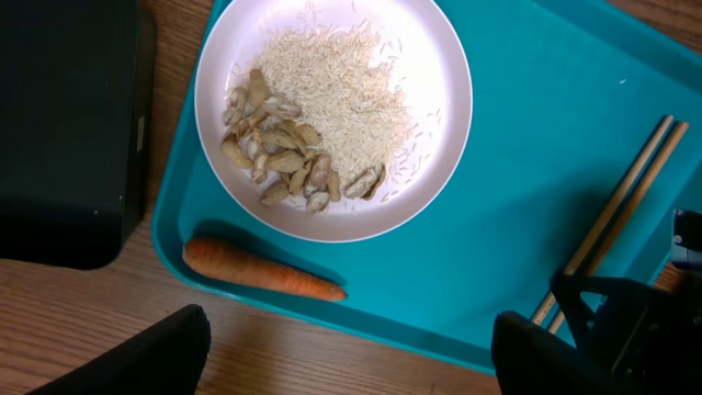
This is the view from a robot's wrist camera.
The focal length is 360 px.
The distance from the fingertips to the plate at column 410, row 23 is 212 millimetres.
The distance from the fingertips to the carrot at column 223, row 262 is 188 millimetres.
